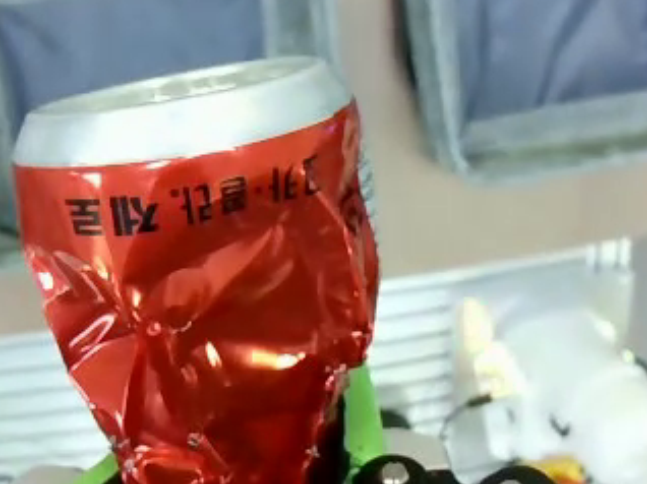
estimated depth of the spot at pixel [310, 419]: 10 cm
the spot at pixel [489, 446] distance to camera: 89 cm
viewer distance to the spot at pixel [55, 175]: 9 cm
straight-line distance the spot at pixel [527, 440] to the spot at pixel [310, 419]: 80 cm
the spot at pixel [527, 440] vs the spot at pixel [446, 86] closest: the spot at pixel [446, 86]
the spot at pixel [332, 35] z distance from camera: 50 cm
